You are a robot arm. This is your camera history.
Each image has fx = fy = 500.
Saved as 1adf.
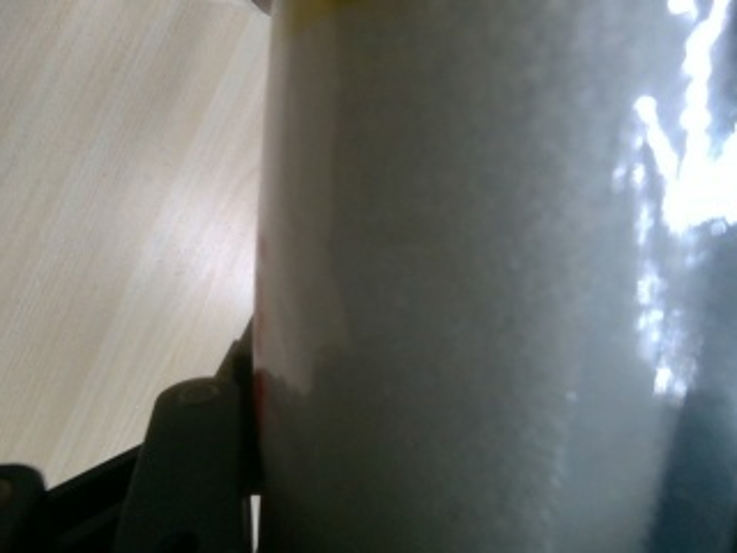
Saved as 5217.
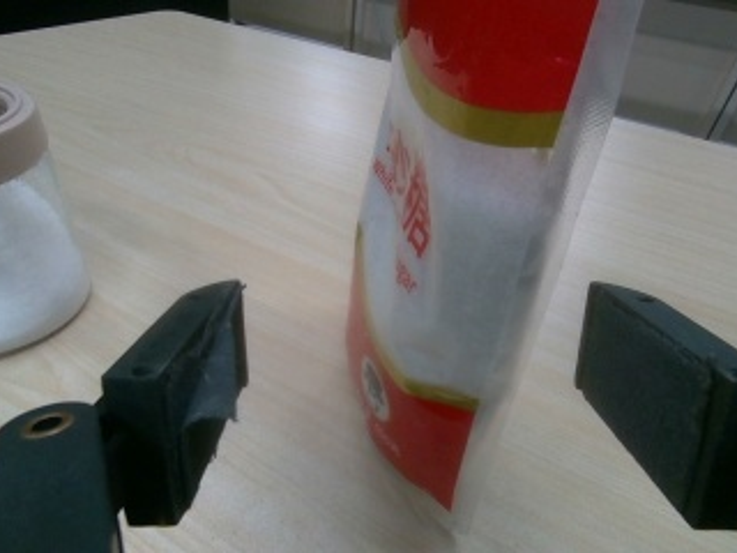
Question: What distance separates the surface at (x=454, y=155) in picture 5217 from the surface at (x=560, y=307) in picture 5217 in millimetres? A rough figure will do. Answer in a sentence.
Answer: A straight line from the surface at (x=454, y=155) in picture 5217 to the surface at (x=560, y=307) in picture 5217 would be 196 millimeters long.

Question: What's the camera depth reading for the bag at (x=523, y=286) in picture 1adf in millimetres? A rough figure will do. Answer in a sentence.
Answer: From where the picture was taken, the bag at (x=523, y=286) in picture 1adf is about 51 millimeters away.

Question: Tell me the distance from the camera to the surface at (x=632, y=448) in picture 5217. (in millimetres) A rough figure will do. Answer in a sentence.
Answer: The camera sees the surface at (x=632, y=448) in picture 5217 at a depth of 86 millimeters.

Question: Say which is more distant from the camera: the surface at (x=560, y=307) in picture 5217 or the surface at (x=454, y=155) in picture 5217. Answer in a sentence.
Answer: Depth comparison of the surface at (x=560, y=307) in picture 5217 and the surface at (x=454, y=155) in picture 5217: the farther is the surface at (x=560, y=307) in picture 5217.

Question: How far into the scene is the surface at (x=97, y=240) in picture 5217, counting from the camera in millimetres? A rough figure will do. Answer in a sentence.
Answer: The surface at (x=97, y=240) in picture 5217 is at a depth of 283 millimeters.

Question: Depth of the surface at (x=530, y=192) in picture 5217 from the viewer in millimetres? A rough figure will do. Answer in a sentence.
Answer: Seen from the camera, the surface at (x=530, y=192) in picture 5217 lies at a depth of 94 millimeters.

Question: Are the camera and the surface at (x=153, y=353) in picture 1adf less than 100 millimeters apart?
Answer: No.

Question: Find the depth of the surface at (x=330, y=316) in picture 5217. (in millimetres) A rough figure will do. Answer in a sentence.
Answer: The surface at (x=330, y=316) in picture 5217 is at a depth of 249 millimeters.

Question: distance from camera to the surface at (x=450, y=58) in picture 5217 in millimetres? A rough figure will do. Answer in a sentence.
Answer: The distance between the lens and the surface at (x=450, y=58) in picture 5217 is 96 millimeters.

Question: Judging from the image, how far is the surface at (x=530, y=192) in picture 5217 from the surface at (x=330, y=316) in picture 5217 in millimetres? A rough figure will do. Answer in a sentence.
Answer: Going straight from the surface at (x=530, y=192) in picture 5217 to the surface at (x=330, y=316) in picture 5217 covers 167 millimeters.

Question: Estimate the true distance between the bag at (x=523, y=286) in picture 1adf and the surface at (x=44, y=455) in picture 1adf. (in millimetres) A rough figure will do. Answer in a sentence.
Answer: The bag at (x=523, y=286) in picture 1adf and the surface at (x=44, y=455) in picture 1adf are 242 millimeters apart.

